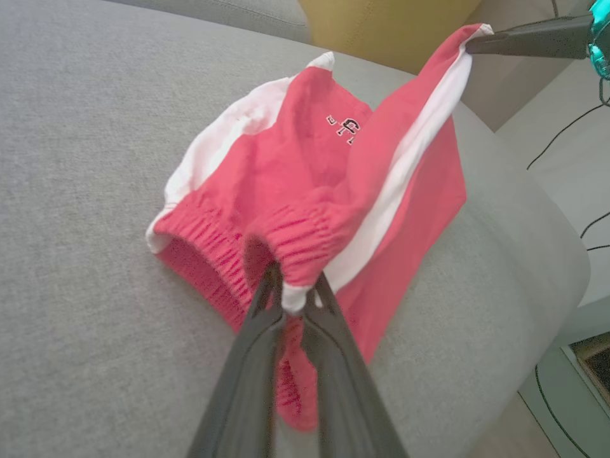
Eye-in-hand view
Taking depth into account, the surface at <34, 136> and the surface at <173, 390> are 15.1 cm apart.
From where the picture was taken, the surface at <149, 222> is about 16.1 cm away.
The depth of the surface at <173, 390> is 12.9 cm.
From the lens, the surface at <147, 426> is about 11.8 cm away.
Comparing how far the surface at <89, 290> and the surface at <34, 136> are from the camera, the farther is the surface at <34, 136>.
